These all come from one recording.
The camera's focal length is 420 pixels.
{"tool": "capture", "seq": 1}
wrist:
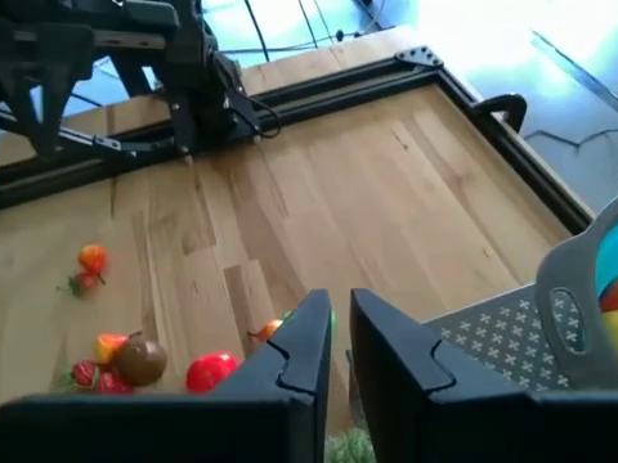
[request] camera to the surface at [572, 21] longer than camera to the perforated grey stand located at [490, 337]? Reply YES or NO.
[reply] YES
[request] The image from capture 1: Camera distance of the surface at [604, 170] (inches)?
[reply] 65.0 inches
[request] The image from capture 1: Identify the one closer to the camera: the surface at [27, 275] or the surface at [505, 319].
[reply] The surface at [505, 319]
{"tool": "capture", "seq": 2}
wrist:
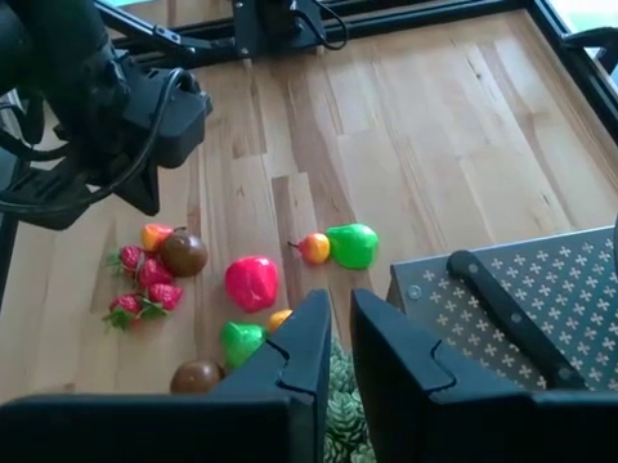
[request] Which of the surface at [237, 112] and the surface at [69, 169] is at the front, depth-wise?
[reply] The surface at [69, 169]
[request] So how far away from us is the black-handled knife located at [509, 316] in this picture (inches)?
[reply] 10.2 inches
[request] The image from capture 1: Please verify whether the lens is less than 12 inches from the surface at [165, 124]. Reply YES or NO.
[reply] NO
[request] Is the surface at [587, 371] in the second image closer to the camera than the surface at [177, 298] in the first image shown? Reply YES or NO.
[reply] YES
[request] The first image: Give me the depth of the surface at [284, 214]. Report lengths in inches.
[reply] 21.7 inches
